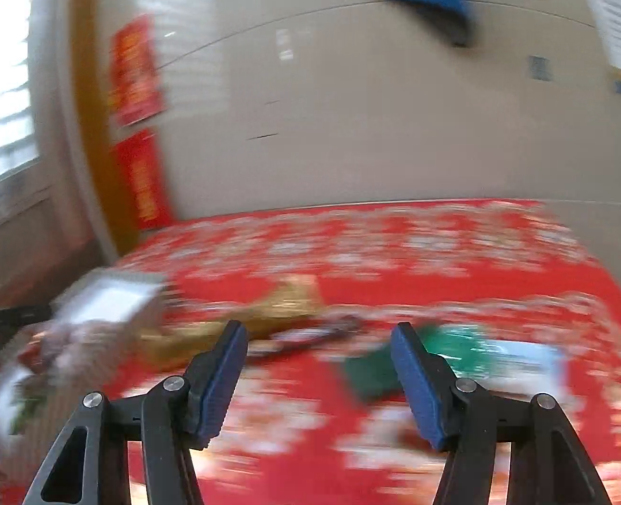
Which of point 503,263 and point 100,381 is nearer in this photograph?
point 100,381

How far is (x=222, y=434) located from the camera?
18.1 cm

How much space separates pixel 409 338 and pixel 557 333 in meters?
0.211

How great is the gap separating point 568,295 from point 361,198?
0.417 m

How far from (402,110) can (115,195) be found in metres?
0.748

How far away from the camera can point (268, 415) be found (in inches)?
7.61

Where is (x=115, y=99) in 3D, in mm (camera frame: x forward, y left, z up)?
(586, 535, 418)

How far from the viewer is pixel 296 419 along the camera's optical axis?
18.8 centimetres

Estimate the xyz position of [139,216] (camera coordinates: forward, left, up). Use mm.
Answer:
(729, 488, 104)

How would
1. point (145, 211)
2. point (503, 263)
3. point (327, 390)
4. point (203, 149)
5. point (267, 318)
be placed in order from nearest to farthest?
1. point (327, 390)
2. point (267, 318)
3. point (503, 263)
4. point (203, 149)
5. point (145, 211)

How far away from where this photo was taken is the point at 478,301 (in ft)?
0.842

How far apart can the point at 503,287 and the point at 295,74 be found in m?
0.494

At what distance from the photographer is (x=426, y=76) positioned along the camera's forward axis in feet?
1.388

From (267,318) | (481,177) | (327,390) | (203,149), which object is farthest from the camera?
(203,149)

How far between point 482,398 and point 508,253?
0.329 meters

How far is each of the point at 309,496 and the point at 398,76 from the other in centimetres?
57.6

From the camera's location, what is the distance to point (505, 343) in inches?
6.66

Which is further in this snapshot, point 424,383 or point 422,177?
point 422,177

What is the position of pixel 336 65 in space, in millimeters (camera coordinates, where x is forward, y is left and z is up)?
(457, -45, 343)

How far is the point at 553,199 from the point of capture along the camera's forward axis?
0.441 metres

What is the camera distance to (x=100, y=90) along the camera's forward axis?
1.846 feet

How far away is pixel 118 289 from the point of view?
1.328 feet

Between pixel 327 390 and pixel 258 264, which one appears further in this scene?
pixel 258 264
